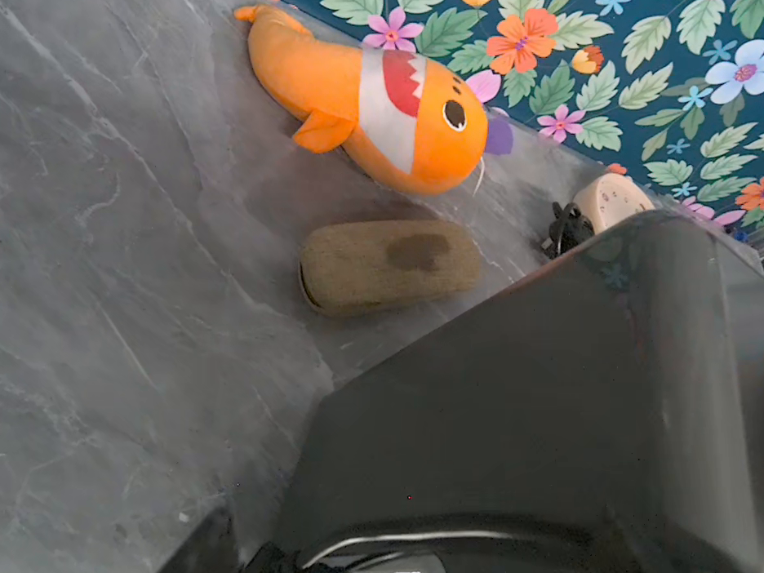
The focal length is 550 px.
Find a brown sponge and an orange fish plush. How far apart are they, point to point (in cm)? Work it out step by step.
Brown sponge: at (379, 265), depth ≈ 39.7 cm
Orange fish plush: at (384, 105), depth ≈ 40.7 cm
Offset across the image ≈ 11.1 cm
Depth offset = 40.7 - 39.7 = 1.0 cm
Total distance = √(offset across the image² + depth offset²) = √(11.1² + 1.0²) = 11.1 cm
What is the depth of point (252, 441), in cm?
33.3
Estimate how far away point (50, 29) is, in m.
0.375
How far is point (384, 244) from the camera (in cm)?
40.8
